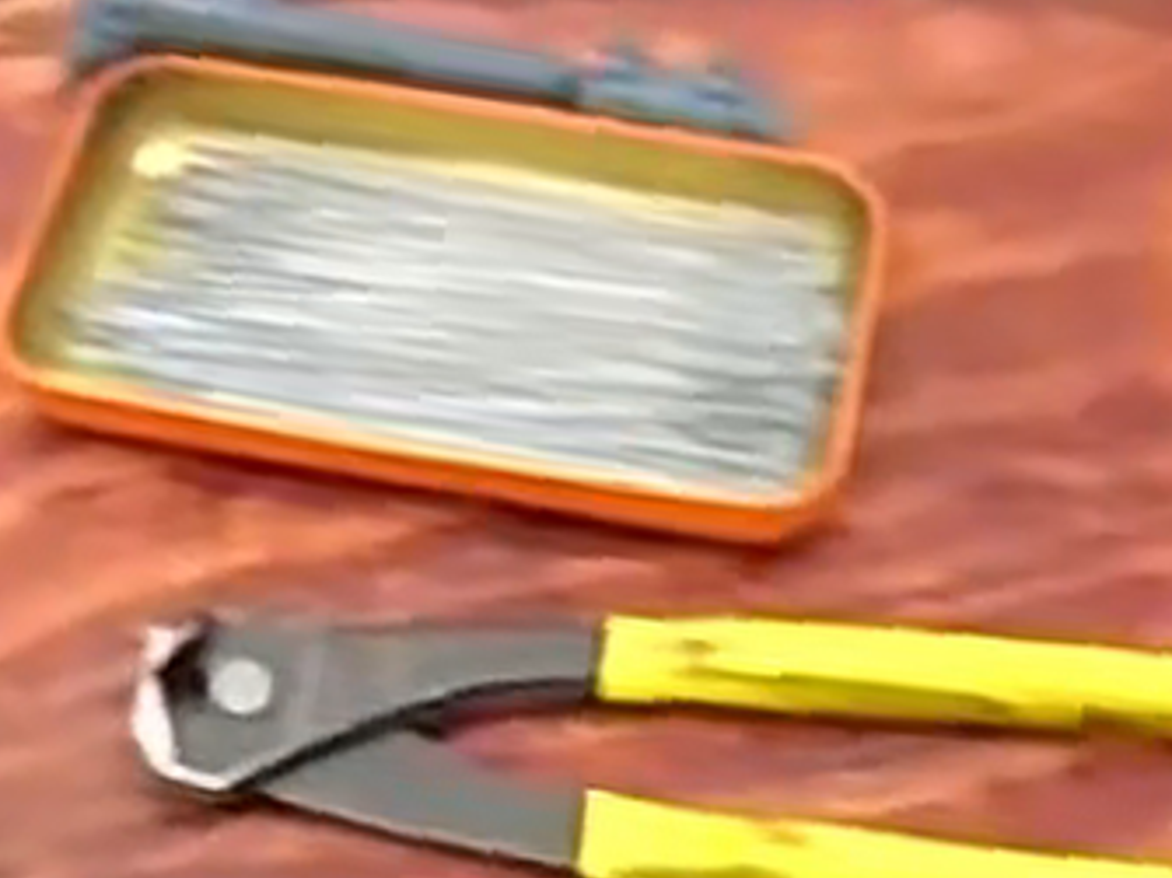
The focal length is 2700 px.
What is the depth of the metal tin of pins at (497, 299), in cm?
46.2
